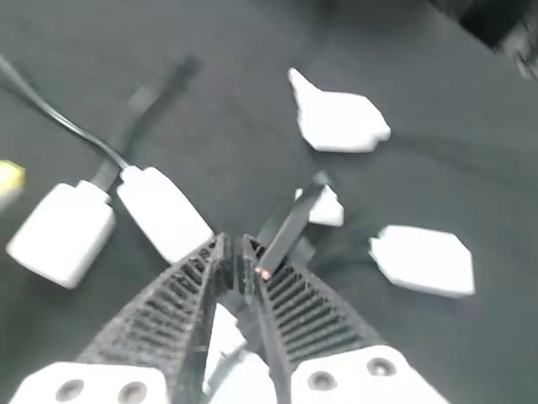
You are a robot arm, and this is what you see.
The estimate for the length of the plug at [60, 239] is 59 mm.
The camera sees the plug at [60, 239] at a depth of 210 mm.
